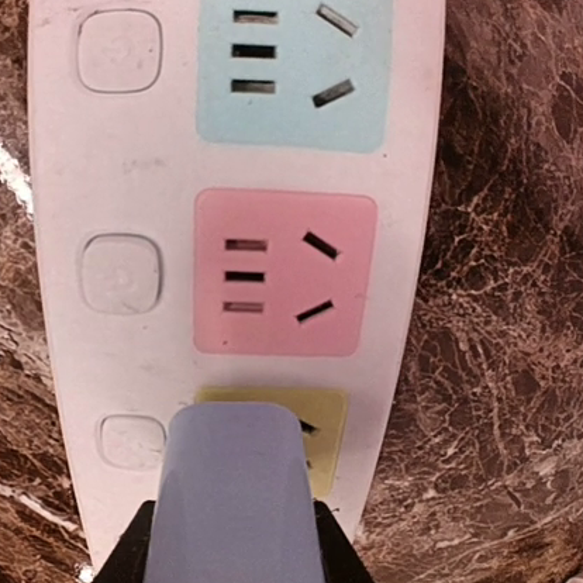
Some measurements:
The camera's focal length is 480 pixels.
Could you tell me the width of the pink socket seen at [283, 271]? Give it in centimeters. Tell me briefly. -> Something like 3.3 cm.
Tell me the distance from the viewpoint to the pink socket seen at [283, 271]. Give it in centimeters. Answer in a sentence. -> The depth is 8.9 cm.
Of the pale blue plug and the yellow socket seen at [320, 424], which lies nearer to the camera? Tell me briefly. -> The pale blue plug, it seems.
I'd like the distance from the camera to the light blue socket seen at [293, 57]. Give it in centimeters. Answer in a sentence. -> I'd say 7.4 cm.
